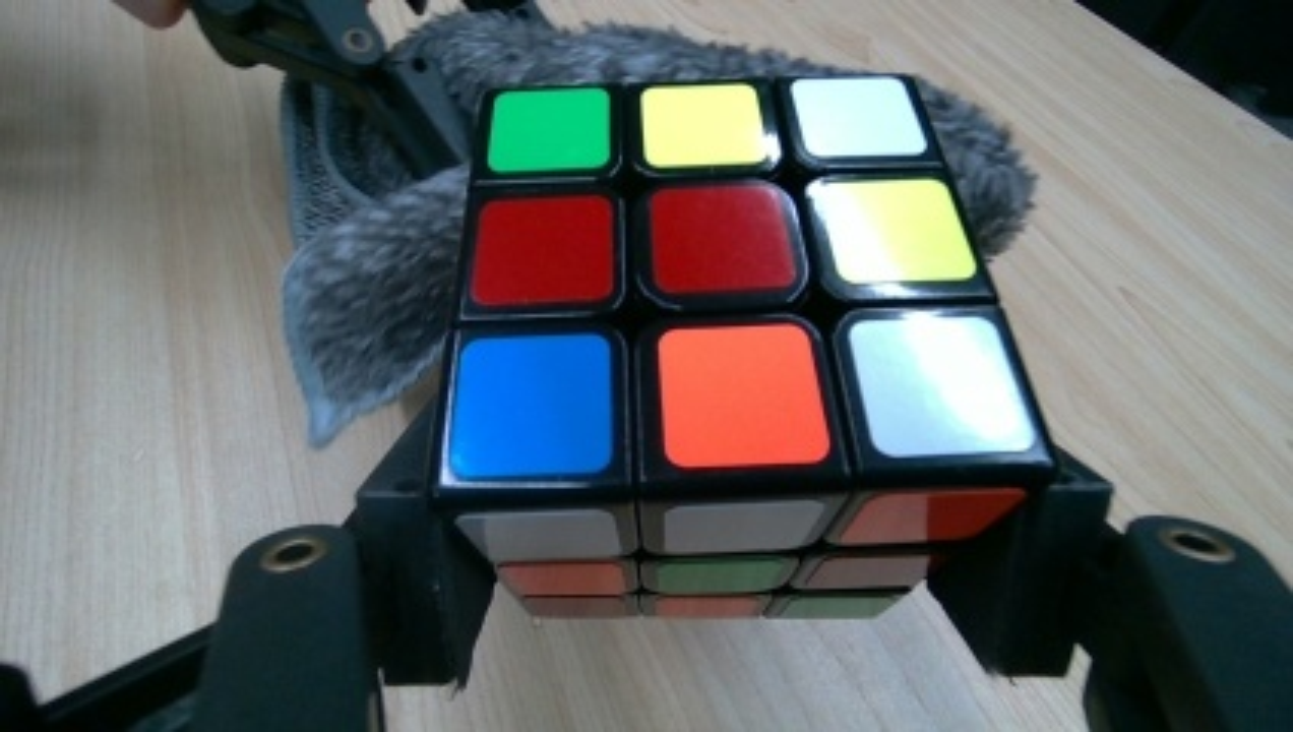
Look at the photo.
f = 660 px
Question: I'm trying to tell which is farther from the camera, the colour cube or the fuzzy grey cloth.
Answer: the fuzzy grey cloth

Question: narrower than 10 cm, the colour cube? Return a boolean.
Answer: true

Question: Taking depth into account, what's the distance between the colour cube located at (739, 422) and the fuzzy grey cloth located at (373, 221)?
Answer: 9.9 cm

